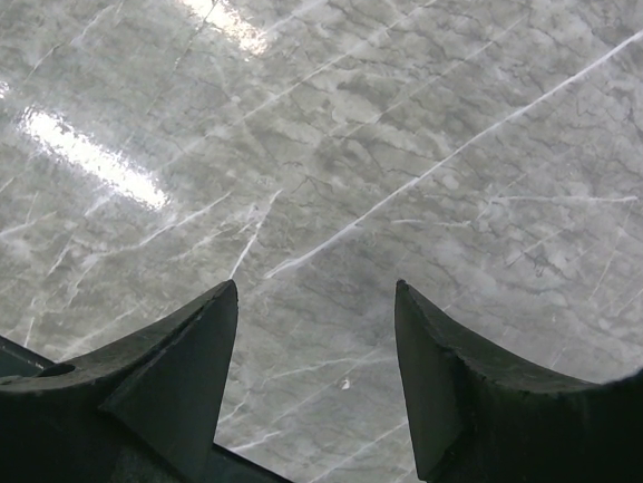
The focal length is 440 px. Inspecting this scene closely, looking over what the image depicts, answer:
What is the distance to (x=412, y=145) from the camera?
0.776 feet

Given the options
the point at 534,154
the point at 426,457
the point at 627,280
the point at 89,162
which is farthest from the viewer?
the point at 627,280

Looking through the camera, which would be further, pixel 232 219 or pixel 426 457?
pixel 232 219

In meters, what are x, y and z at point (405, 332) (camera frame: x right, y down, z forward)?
(0.024, 0.027, 0.128)

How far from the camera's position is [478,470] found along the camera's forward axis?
65 millimetres

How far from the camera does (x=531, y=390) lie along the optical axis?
0.180ft

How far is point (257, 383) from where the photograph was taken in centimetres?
25.7

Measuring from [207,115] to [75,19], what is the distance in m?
0.073

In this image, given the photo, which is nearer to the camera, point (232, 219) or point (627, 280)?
point (232, 219)

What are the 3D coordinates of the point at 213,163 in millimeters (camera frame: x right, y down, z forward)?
(-56, -40, 227)

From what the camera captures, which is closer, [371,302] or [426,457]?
[426,457]

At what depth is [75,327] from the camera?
0.782 feet

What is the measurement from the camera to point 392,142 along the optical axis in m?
0.235

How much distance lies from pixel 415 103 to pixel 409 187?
1.78 inches

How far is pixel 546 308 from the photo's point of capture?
0.268m

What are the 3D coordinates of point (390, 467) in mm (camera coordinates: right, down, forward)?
(45, 146, 281)

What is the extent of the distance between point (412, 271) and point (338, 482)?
14.6 centimetres

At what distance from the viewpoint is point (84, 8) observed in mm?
205

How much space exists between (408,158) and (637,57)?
14.3 cm

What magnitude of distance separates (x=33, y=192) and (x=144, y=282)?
70mm

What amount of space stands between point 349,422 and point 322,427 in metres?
0.017

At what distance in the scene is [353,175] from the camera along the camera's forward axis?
0.237 m

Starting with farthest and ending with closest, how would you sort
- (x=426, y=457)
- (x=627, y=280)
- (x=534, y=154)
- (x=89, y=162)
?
(x=627, y=280) > (x=534, y=154) > (x=89, y=162) > (x=426, y=457)
